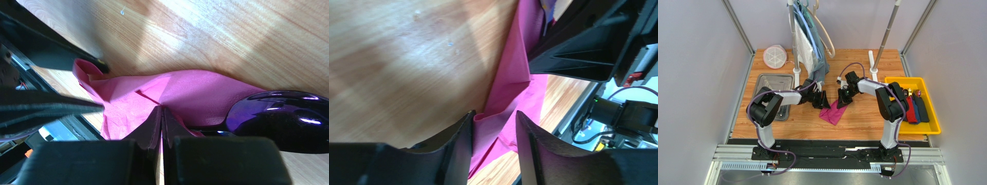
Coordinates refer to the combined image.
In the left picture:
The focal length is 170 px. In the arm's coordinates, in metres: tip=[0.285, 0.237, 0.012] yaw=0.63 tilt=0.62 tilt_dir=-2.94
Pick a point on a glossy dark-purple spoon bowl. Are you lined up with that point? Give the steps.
Glossy dark-purple spoon bowl: pixel (281, 119)
Where the gripper would land, going straight down: (164, 108)
Gap right in the picture ≈ 0.080 m
Gap up in the picture ≈ 0.043 m, after correcting for the viewing angle (in raw pixels, the point is below the landing spot)
Picture right, in the arm's axes = (cos(yaw), sin(yaw)) = (cos(0.63), sin(0.63)) = (0.808, 0.589)
Picture up, in the arm's axes = (-sin(yaw), cos(yaw)) = (-0.589, 0.808)
Move = gap right · picture right + gap up · picture up = 0.080 · (0.808, 0.589) + 0.043 · (-0.589, 0.808) = (0.039, 0.082) m
Goal = tip + move = (0.285, 0.237) + (0.039, 0.082) = (0.324, 0.319) m
Distance to move = √(0.039² + 0.082²) = 0.091 m
Lined up (within 0.02 m)? 0.091 ≥ 0.02, so no
